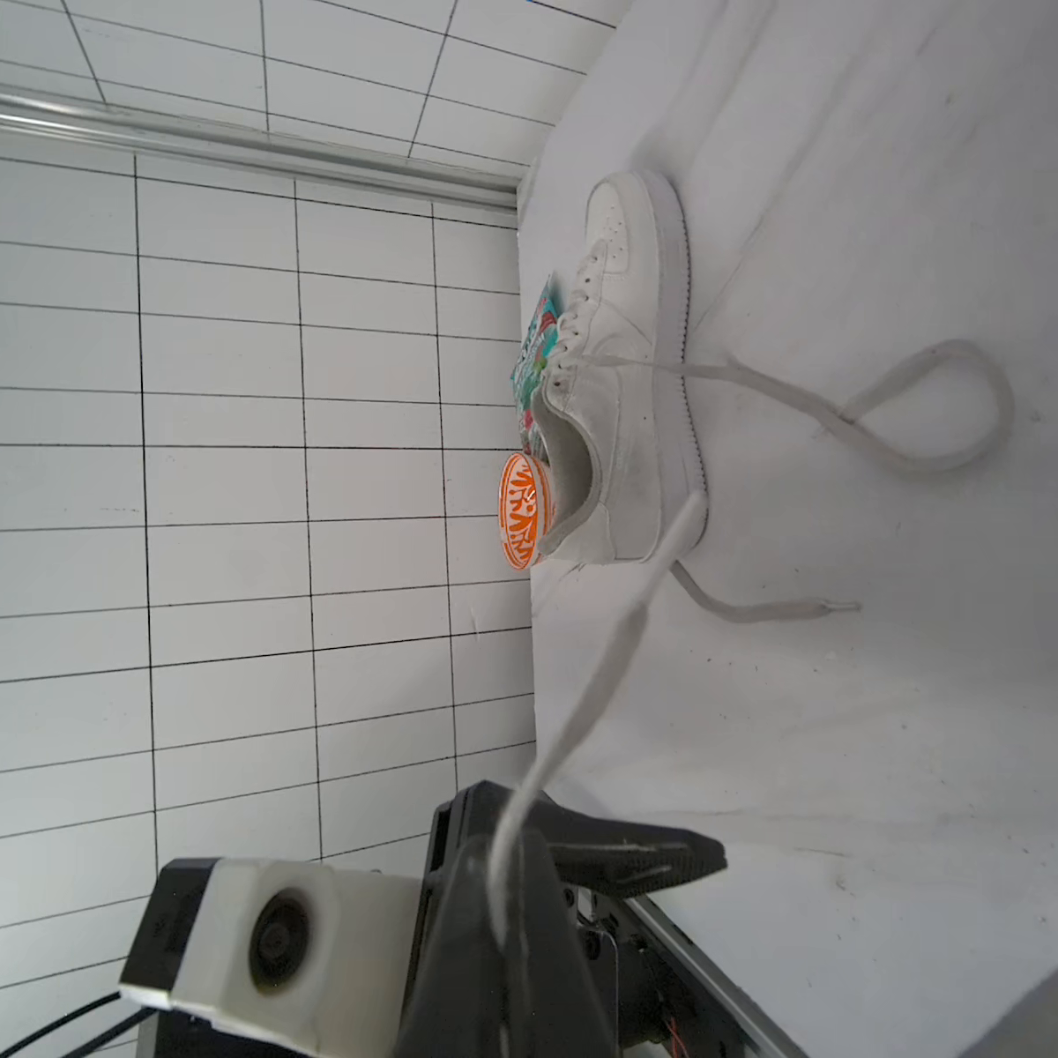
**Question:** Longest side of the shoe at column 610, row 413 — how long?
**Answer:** I'd put the shoe at column 610, row 413 at 26.7 centimeters.

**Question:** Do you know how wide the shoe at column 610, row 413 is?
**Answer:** Just about 9.3 centimeters.

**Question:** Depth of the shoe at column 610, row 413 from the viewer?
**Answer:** Estimated at 40.4 centimeters.

